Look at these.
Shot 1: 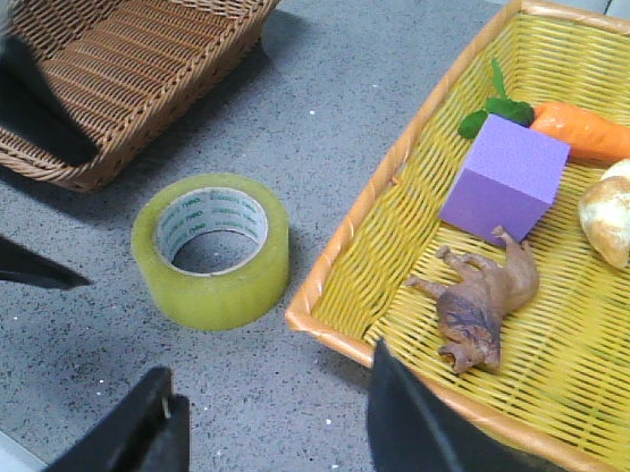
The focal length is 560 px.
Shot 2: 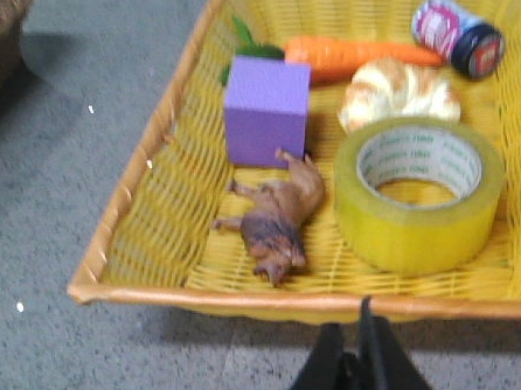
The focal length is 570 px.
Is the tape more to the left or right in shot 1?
Left.

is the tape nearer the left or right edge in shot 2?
Right.

